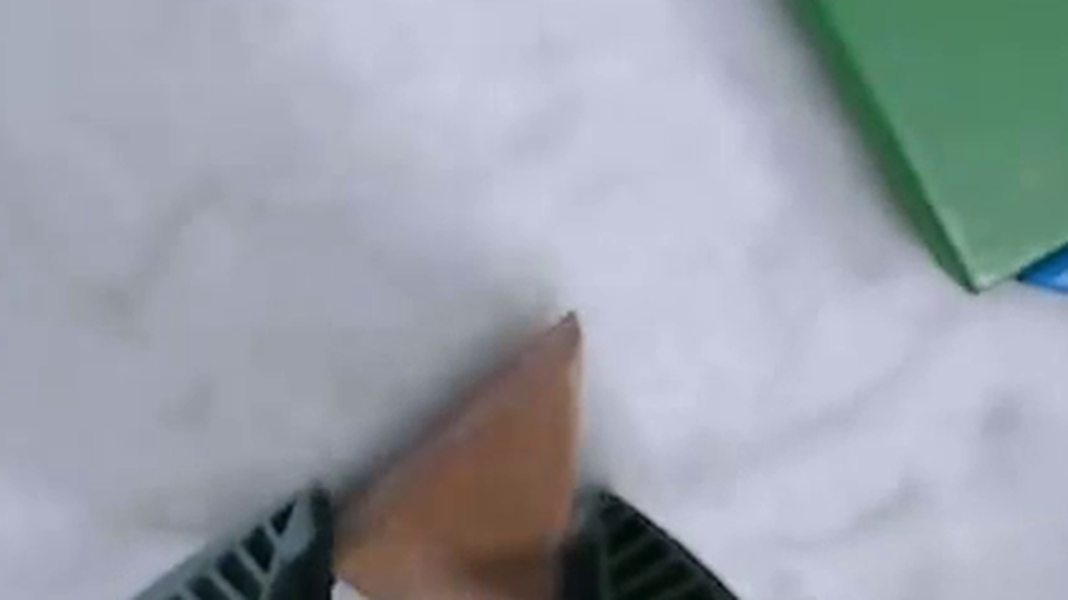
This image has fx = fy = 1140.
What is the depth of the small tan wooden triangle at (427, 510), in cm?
11.3
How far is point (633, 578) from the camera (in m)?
0.106
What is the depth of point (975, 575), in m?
0.122
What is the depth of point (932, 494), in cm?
11.9
